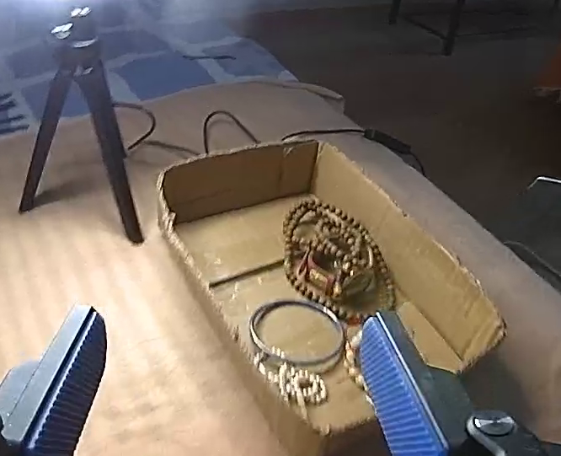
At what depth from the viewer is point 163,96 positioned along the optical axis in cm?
65.8

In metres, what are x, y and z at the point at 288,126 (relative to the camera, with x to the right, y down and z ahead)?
(0.010, -0.122, 0.619)

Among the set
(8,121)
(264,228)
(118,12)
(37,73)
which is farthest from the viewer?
(118,12)

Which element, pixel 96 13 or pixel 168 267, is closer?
pixel 96 13

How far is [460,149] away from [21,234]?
1.116m

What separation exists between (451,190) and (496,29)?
1.410 metres

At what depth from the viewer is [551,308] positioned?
43.8cm

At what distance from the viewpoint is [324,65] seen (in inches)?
61.10

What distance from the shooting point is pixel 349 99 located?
1.400m

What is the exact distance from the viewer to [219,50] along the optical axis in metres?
0.798

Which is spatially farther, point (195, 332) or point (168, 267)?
point (168, 267)

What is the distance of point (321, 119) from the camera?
0.648m

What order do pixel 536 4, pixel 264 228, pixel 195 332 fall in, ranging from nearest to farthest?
pixel 195 332 < pixel 264 228 < pixel 536 4

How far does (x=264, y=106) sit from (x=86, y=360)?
0.578 m

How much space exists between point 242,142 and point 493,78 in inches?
55.21

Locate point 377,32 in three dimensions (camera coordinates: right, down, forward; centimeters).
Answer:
(37.9, -73.0, 184.3)

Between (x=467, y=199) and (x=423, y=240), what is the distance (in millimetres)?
773

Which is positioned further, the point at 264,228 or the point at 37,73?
the point at 37,73

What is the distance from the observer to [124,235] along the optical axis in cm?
44.6

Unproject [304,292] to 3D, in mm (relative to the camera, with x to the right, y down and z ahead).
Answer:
(19, 52, 412)

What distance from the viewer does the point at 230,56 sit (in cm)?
78.2

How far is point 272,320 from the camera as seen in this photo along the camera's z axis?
1.280ft

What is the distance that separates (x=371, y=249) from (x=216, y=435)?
20.8cm
